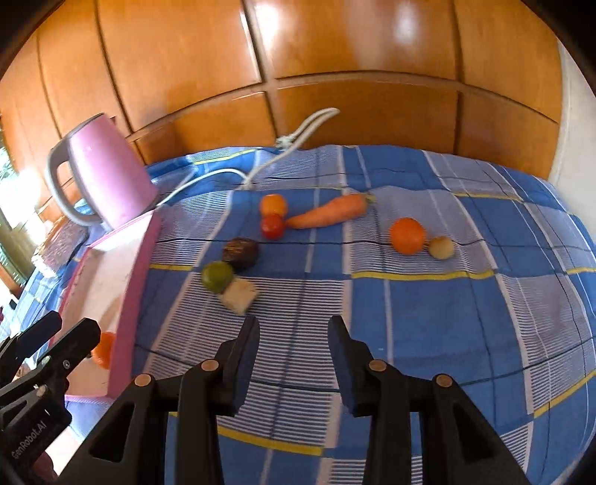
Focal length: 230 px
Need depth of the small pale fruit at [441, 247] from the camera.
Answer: 196 mm.
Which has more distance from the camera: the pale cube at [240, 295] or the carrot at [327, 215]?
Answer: The carrot.
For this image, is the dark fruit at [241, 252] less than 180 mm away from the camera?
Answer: No.
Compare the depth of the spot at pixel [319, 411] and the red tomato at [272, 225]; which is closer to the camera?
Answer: The spot at pixel [319, 411].
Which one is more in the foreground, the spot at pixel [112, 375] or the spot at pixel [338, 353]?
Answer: The spot at pixel [338, 353].
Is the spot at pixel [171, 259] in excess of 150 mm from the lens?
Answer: Yes.
